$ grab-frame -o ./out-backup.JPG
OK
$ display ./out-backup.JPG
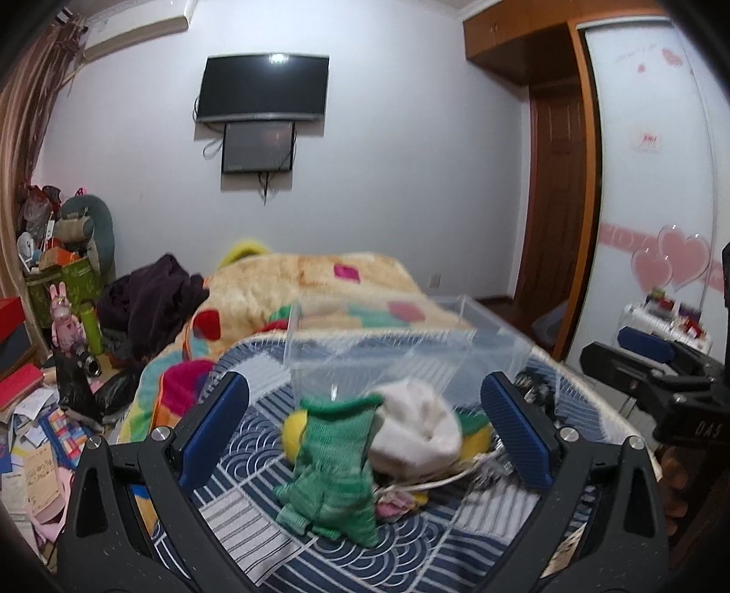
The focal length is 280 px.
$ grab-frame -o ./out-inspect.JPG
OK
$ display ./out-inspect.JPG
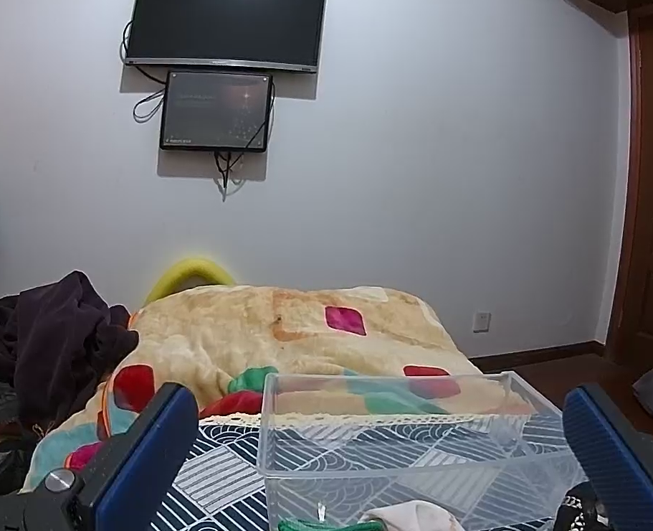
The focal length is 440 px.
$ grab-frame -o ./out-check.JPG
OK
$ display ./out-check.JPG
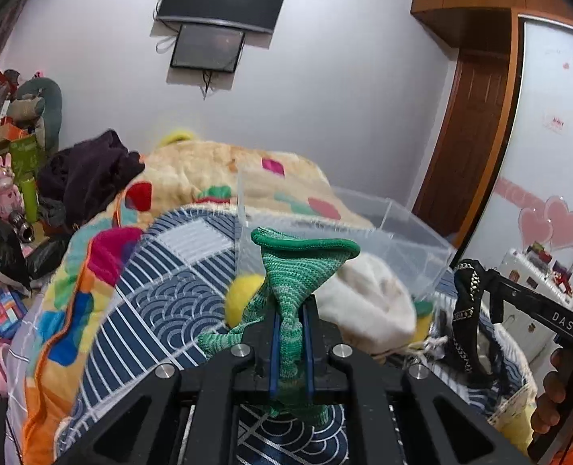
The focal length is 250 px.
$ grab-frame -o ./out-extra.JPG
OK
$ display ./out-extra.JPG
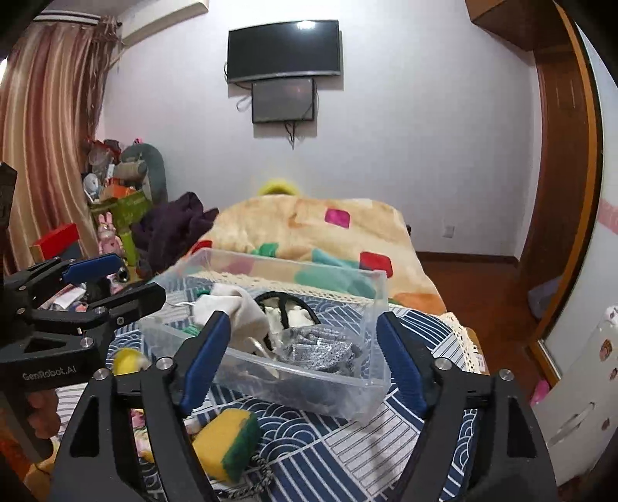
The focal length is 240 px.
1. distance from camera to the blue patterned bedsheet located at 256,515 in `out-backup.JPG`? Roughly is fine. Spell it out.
one hundred forty-four millimetres
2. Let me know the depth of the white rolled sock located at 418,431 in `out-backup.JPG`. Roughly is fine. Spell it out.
one hundred sixty-five millimetres
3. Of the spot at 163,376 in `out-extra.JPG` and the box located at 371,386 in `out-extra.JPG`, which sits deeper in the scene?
the box located at 371,386 in `out-extra.JPG`
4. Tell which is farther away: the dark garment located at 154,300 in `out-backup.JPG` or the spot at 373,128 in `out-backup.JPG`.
the spot at 373,128 in `out-backup.JPG`
